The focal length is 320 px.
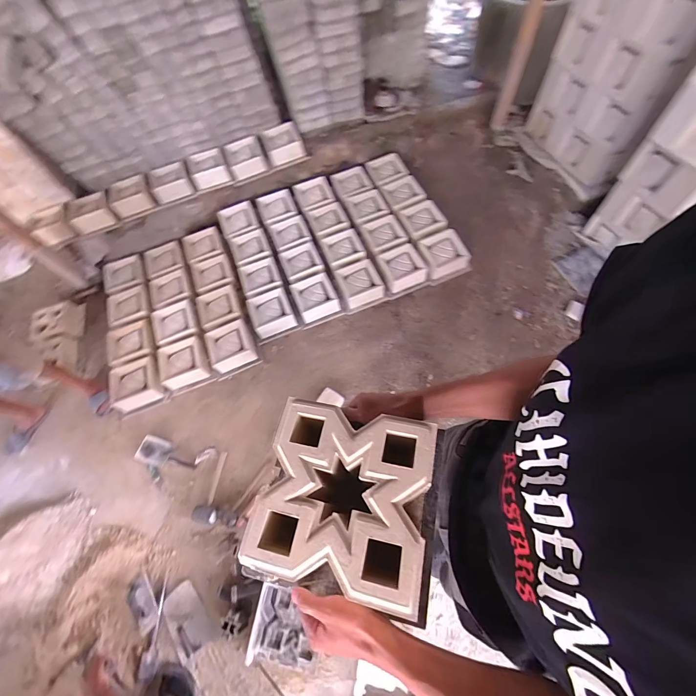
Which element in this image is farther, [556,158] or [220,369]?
[556,158]

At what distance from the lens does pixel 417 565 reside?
13.32 inches

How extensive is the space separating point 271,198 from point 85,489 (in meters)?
1.812

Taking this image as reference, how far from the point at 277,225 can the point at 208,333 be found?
0.776 meters

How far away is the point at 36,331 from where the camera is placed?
1.799m

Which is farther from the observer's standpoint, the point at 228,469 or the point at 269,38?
the point at 269,38

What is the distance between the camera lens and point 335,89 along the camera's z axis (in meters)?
1.866

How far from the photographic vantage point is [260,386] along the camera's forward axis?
163.8 cm

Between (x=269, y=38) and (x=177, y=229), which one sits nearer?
(x=269, y=38)

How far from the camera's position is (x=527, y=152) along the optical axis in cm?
218.3

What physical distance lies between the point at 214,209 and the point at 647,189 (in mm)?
2366

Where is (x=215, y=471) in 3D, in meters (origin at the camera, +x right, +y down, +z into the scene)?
(-0.595, 0.553, 1.451)

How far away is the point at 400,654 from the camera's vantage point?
1.152ft

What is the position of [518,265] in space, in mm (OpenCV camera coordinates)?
(1018, -491, 1929)

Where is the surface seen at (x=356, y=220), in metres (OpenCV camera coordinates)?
(0.052, -0.775, 1.968)

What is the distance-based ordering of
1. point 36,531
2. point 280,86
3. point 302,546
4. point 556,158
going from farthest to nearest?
point 556,158 → point 280,86 → point 36,531 → point 302,546

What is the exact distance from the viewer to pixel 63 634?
3.967 ft

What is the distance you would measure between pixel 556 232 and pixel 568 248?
0.399ft

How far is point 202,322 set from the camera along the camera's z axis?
1735mm

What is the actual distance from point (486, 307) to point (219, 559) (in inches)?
68.26

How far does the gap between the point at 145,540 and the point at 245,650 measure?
59.7 cm

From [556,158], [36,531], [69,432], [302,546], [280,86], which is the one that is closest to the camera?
[302,546]

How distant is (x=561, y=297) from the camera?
181.2 centimetres
